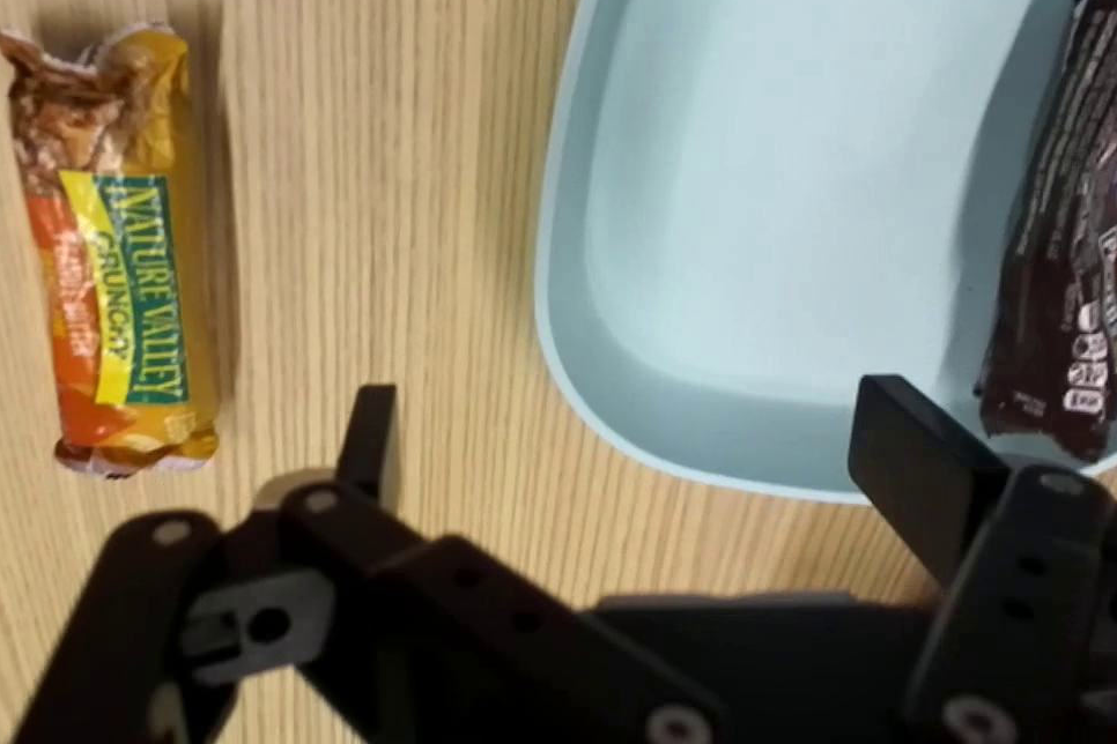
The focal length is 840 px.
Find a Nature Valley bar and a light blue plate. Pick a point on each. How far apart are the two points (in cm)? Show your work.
Nature Valley bar: at (113, 282), depth ≈ 21.2 cm
Light blue plate: at (761, 202), depth ≈ 22.8 cm
Difference across the image ≈ 17.0 cm
Depth difference = 22.8 - 21.2 = 1.6 cm
Straight-line distance = √(difference across the image² + depth difference²) = √(17.0² + 1.6²) = 17.1 cm
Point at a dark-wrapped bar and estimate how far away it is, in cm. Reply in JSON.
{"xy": [1073, 236], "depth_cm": 19.9}
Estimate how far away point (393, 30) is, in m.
0.209
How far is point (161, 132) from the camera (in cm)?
20.1
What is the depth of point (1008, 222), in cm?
22.0
